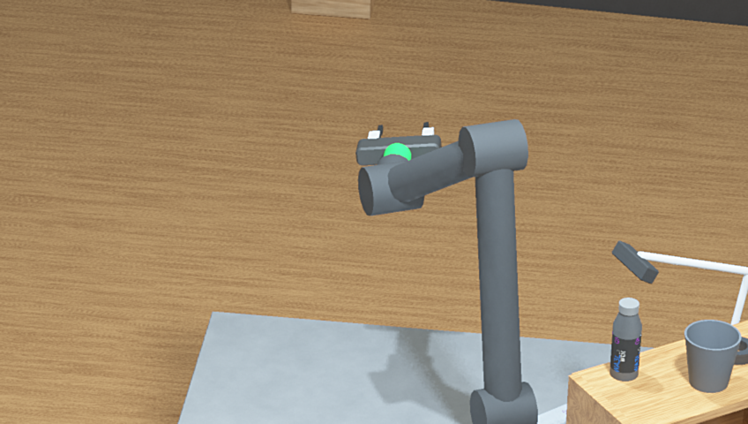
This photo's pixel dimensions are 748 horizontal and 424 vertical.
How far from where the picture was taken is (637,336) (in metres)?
4.783

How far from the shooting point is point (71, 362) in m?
6.637

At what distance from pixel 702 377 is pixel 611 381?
14.0cm

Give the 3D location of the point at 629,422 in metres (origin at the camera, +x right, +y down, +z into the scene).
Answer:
(0.380, 0.313, 4.720)

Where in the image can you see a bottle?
[626,342]

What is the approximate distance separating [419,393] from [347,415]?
0.455 feet

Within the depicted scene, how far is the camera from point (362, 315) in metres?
6.822

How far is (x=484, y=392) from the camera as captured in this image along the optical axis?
16.678ft

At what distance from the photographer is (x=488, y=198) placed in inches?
195.74

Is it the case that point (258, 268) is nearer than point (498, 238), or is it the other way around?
point (498, 238)

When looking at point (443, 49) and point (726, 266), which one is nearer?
point (726, 266)

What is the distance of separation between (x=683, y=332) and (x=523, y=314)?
345 millimetres

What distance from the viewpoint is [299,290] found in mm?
6907

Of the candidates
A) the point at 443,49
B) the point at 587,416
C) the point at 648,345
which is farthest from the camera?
the point at 443,49

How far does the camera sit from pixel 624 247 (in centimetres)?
494.6

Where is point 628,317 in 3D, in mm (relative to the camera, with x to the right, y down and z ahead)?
(383, 159, 4768)

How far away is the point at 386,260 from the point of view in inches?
276.56

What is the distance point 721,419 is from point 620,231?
2.129 metres
